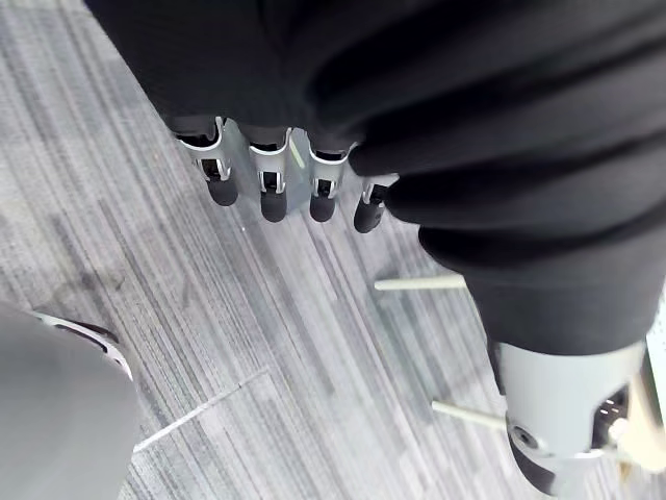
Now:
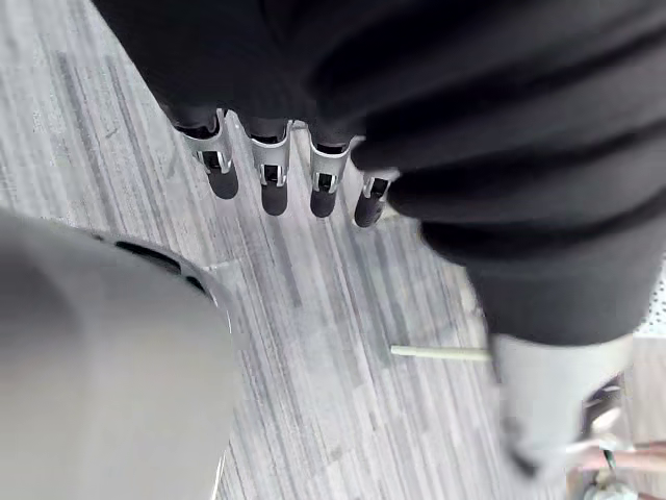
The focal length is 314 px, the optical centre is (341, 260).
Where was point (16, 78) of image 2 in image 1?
[10, 257]
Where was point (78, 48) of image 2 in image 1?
[64, 201]
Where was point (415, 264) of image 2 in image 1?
[446, 308]
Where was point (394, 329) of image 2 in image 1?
[433, 384]
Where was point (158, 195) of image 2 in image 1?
[177, 330]
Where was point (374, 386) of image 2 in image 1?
[419, 448]
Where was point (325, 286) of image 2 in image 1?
[356, 364]
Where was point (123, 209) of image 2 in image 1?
[147, 358]
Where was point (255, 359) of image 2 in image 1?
[299, 459]
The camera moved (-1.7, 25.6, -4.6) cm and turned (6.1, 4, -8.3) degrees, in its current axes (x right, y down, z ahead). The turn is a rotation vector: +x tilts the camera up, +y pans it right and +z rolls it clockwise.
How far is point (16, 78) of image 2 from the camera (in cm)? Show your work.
Same point in image 1: (10, 257)
Lens distortion: too large to triangulate
Estimated depth ≈ 48.5 cm
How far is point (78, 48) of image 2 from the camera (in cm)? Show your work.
Same point in image 1: (64, 201)
Lens distortion: small
Corrected for the turn = (64, 201) rotated by (-6.1, -4, 8.3) degrees = (39, 190)
Shift in y = 190 - 48 = 142 px
Pixels from centre = 190 - 260 = -70 px
Depth = (focal length * move down - pixels from centre * move ahead) / shift = (314 * 25.6 - (-70) * (-4.6)) / 142 = (8038.4 - 322) / 142 = 7716.4 / 142 = 54.3 cm
